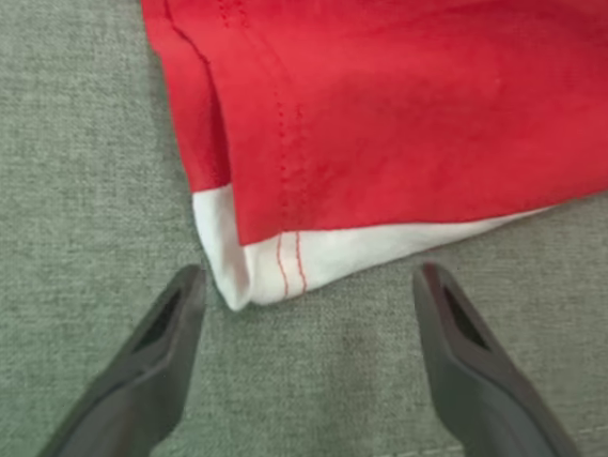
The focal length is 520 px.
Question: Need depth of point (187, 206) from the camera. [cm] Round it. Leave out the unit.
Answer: 12

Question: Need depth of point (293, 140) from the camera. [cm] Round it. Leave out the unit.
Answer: 12

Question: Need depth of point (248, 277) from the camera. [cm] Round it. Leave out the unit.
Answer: 11

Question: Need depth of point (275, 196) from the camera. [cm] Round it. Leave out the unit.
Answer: 12

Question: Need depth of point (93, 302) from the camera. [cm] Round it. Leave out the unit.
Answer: 10

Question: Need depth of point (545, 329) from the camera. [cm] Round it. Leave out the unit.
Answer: 13

